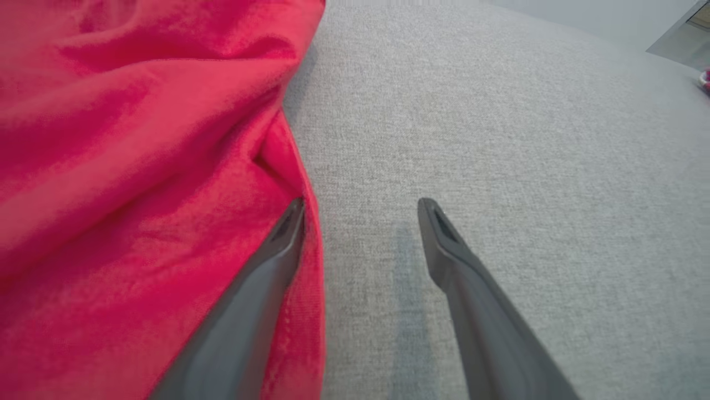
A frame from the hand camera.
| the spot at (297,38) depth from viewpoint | 0.107m |
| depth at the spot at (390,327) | 0.098m |
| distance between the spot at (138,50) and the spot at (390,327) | 0.132m |
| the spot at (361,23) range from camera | 0.184m |
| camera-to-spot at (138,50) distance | 0.091m |
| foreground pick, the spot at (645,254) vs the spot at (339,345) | the spot at (339,345) |
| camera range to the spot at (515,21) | 0.253m |
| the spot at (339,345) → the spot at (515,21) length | 0.313m |
